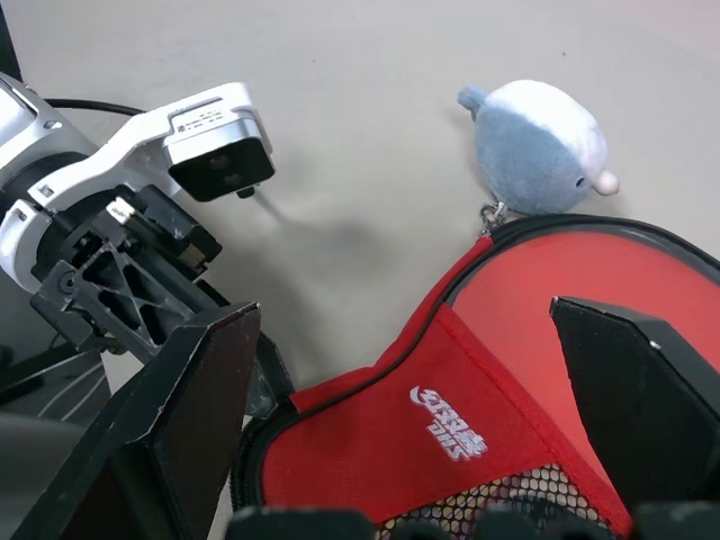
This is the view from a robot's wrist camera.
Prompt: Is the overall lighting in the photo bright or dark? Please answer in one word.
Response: Bright

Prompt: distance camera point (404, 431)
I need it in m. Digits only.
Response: 0.182

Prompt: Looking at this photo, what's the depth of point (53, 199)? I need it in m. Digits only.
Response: 0.151

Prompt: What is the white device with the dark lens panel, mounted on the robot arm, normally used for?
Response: Capturing images

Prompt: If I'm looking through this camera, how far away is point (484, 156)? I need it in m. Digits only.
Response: 0.244

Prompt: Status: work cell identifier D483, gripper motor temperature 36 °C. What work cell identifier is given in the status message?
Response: The work cell identifier given is D483.

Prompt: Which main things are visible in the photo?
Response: A red case with black trim, a blue and white plush charm, a robot arm with a mounted camera, and black gripper jaws are visible on or above a pale surface.

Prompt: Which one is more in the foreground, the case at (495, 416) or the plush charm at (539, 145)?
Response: case

